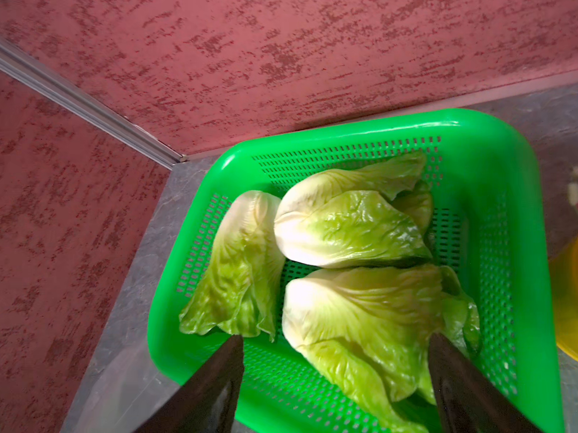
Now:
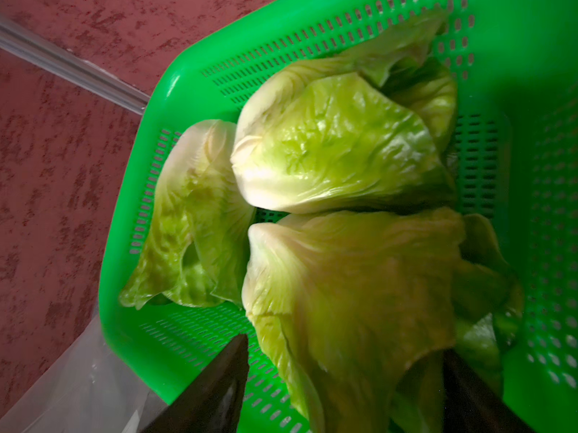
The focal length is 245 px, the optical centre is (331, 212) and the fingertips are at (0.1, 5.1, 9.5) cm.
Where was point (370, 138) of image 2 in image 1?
[383, 226]
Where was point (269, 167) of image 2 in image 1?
[309, 234]
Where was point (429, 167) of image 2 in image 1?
[418, 246]
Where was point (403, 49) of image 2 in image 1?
[403, 180]
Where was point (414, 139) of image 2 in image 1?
[409, 230]
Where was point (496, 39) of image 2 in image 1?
[456, 169]
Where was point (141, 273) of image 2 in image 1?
[203, 307]
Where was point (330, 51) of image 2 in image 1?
[350, 159]
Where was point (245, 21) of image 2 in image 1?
[295, 134]
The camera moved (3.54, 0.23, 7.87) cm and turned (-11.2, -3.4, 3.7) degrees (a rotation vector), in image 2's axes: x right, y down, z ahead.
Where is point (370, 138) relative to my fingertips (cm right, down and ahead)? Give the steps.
Same point in image 1: (383, 226)
Lens distortion: small, but non-square pixels can throw off triangulation
Estimated depth ≈ 11.8 cm
Right of the camera ≈ 1.9 cm
Down from the camera ≈ -3.3 cm
Offset = (right, down, depth) - fingertips = (1.9, -3.3, 11.8) - (0.1, 5.1, 9.5) = (1.8, -8.4, 2.3) cm
Between the fingers? no
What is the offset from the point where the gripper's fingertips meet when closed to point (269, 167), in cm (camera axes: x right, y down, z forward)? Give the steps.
Same point in image 1: (309, 234)
Lens distortion: small
With the camera's turn undone = (309, 234) rotated by (11.2, 3.4, -3.7) degrees = (324, 187)
Shift in x = 324 - 269 = 55 px
Pixels from centre = 324 - 331 = -7 px
Depth = (focal length * move right - pixels from centre * move ahead) / shift = (245 * 3.54 - (-7) * 7.87) / 55 = (867.3 - (-55.09)) / 55 = 922.39 / 55 = 16.8 cm
Right of the camera ≈ -4.2 cm
Down from the camera ≈ -2.8 cm
Offset = (right, down, depth) - fingertips = (-4.2, -2.8, 16.8) - (0.1, 5.1, 9.5) = (-4.3, -7.9, 7.3) cm
Between the fingers? no
